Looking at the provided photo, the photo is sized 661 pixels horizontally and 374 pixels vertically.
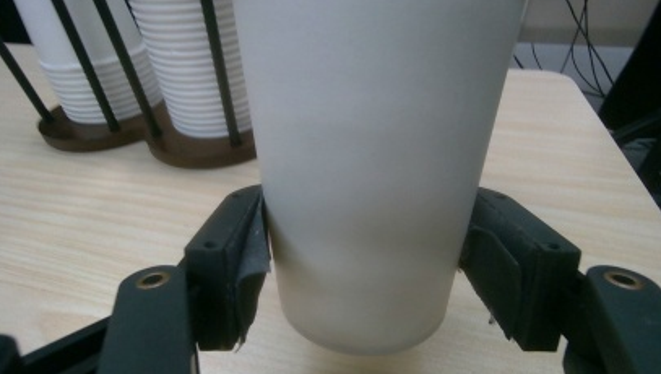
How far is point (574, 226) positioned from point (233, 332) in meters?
0.172

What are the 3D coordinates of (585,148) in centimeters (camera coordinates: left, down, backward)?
(-16.1, -2.4, -22.0)

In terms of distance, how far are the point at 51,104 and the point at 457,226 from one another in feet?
1.320

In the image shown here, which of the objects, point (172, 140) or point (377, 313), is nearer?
point (377, 313)

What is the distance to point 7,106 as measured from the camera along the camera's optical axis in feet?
1.121

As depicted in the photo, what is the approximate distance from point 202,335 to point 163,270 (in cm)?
1.6

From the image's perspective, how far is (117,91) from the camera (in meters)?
0.261

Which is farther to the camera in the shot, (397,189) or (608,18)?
(608,18)

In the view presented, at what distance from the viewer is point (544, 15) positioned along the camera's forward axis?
1.266m

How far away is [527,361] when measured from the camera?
0.124m

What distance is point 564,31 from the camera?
1.271 meters

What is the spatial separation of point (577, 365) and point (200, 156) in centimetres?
21.4

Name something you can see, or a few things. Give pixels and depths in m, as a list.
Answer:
- cup (371,137): 0.061 m

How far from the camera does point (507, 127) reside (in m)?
0.247

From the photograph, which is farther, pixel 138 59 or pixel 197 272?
pixel 138 59

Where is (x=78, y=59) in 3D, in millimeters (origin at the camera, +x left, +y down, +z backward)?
(173, -88, -242)

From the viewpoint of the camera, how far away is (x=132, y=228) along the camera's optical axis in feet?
0.631

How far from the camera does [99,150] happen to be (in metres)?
0.260
